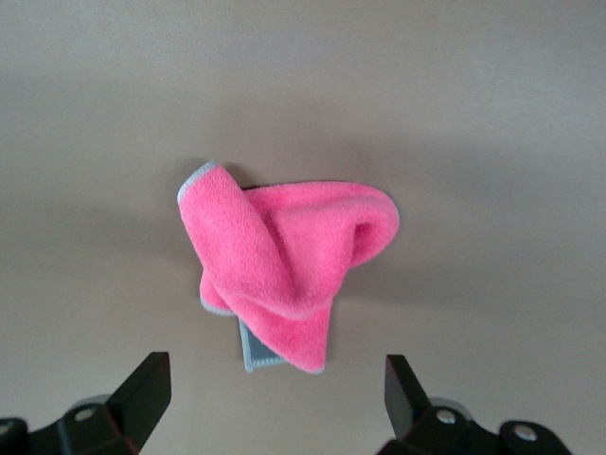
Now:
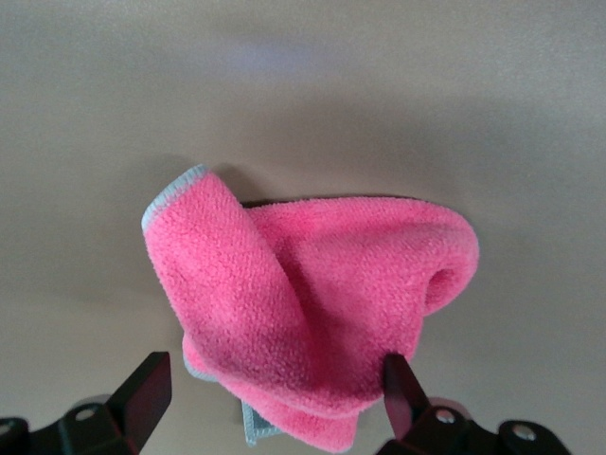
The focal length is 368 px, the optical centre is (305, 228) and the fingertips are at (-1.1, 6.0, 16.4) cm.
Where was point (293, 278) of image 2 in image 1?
[272, 232]
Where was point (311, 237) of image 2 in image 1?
[284, 207]
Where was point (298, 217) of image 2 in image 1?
[276, 195]
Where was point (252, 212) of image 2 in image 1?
[246, 193]
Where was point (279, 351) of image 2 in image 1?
[261, 270]
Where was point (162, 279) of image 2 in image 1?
[189, 232]
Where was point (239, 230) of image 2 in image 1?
[236, 199]
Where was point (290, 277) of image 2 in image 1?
[269, 230]
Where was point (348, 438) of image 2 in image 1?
[319, 361]
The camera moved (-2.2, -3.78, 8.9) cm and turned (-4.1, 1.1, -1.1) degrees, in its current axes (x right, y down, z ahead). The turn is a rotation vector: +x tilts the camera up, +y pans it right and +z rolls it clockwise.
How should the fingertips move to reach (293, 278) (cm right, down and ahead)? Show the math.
Match in image 1: (272, 232)
Lens distortion: small
With the camera's turn undone = (272, 232) rotated by (4.1, -1.1, 1.1) degrees = (265, 205)
Shift in y = 205 − 278 = -73 px
Pixels from centre = 205 − 228 = -23 px
Depth = (focal length × move down − pixels from centre × move ahead) / shift = (368 × (-3.78) − (-23) × 8.9) / (-73) = (-1391.04 − (-204.7)) / (-73) = -1186.34 / (-73) = 16.3 cm
Right of the camera = (x − centre x) × depth / focal length = (293 − 305) × 16.3 / 368 = -0.5 cm
Down from the camera = (y − centre y) × depth / focal length = (278 − 228) × 16.3 / 368 = 2.2 cm
From the fingertips = (right, down, depth) − fingertips = (-0.5, 2.2, 16.3) − (-1.1, 6.0, 16.4) = (0.6, -3.8, -0.1) cm
Between the fingers? no
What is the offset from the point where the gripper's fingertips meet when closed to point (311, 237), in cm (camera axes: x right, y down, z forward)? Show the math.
Match in image 1: (284, 207)
Lens distortion: small
With the camera's turn undone = (284, 207) rotated by (4.1, -1.1, 1.1) degrees = (277, 180)
Shift in y = 180 − 237 = -57 px
Pixels from centre = 180 − 228 = -48 px
Depth = (focal length × move down − pixels from centre × move ahead) / shift = (368 × (-3.78) − (-48) × 8.9) / (-57) = (-1391.04 − (-427.2)) / (-57) = -963.84 / (-57) = 16.9 cm
Right of the camera = (x − centre x) × depth / focal length = (311 − 305) × 16.9 / 368 = 0.3 cm
Down from the camera = (y − centre y) × depth / focal length = (237 − 228) × 16.9 / 368 = 0.4 cm
From the fingertips = (right, down, depth) − fingertips = (0.3, 0.4, 16.9) − (-1.1, 6.0, 16.4) = (1.4, -5.6, 0.5) cm
Between the fingers? no
